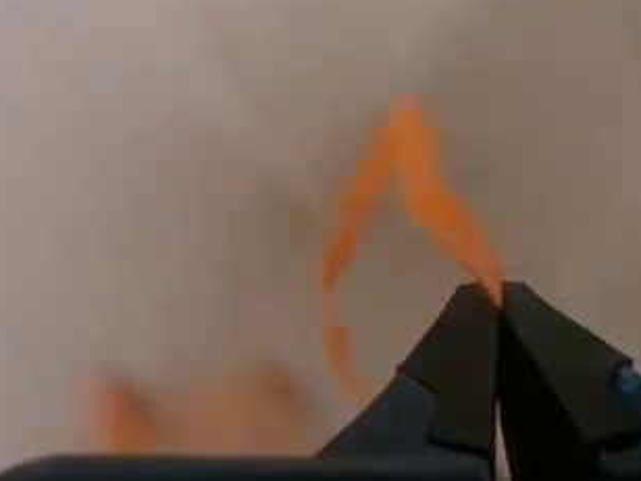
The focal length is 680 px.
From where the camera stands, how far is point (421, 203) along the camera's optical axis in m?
0.160

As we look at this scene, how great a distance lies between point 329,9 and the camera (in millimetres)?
148

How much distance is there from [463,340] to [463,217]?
8.3cm

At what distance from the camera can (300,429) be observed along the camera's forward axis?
174 mm

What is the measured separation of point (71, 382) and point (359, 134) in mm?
88

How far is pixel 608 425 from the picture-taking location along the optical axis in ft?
0.197

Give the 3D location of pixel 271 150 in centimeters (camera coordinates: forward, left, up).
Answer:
(15.5, 1.0, 2.0)

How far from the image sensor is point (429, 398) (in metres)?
0.068

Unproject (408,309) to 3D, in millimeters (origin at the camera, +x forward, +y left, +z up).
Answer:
(167, -22, -17)

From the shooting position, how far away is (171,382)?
0.169 meters

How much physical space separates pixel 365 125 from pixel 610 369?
0.311 ft

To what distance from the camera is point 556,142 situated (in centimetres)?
15.7

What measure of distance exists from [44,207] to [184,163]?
0.102 feet

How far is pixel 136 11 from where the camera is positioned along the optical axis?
0.147 meters

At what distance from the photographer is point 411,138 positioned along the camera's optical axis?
15.6 centimetres

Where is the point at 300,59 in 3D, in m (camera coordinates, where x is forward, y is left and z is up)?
(0.150, 0.004, 0.040)

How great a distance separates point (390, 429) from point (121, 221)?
4.35 inches

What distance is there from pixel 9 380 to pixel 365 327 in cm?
8.2
